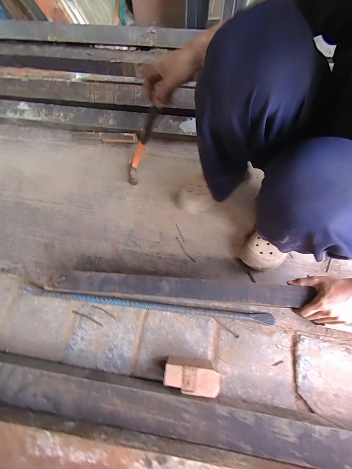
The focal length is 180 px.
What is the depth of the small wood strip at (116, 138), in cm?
73.0
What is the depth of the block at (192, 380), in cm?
43.8
